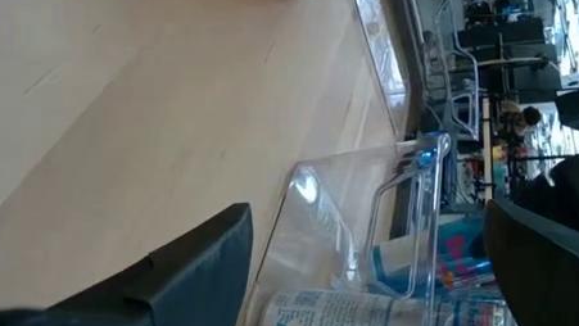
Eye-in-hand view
[INFO] measured depth of the spot at pixel (158, 185): 193 millimeters
[INFO] the spot at pixel (299, 285) camera distance: 287 millimeters
[INFO] the spot at pixel (233, 22) depth: 248 millimeters
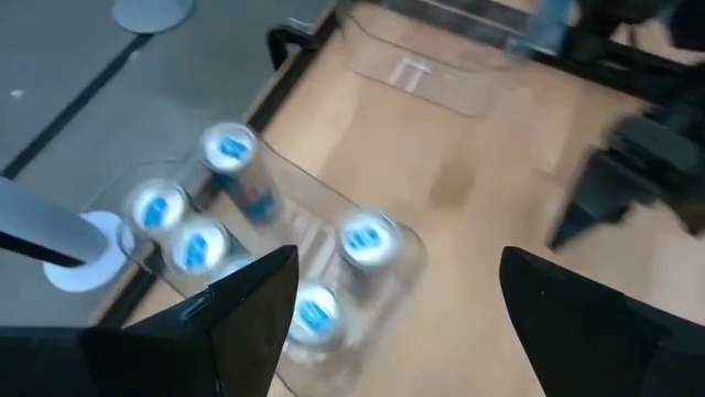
[INFO] measured depth of the spot at pixel (658, 67): 505 millimeters
[INFO] the spot at pixel (537, 341) camera distance: 85 millimeters
[INFO] the spot at pixel (584, 208) depth: 294 millimeters
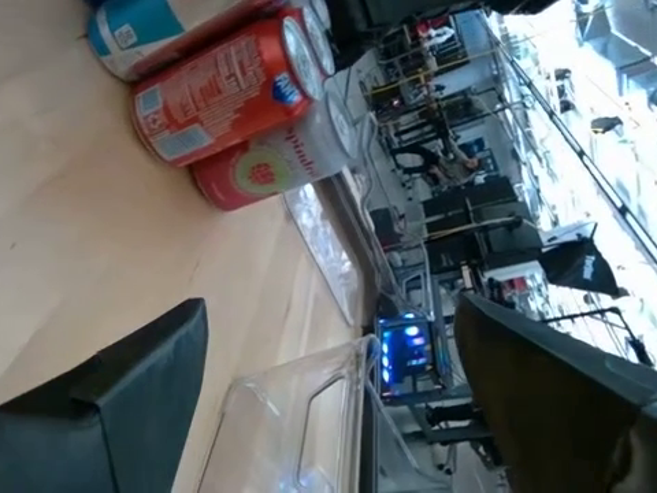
[INFO] measured depth of the spot at pixel (509, 286): 3546 millimeters
[INFO] the spot at pixel (129, 204) camera distance: 269 millimeters
[INFO] the spot at pixel (607, 102) depth: 4219 millimeters
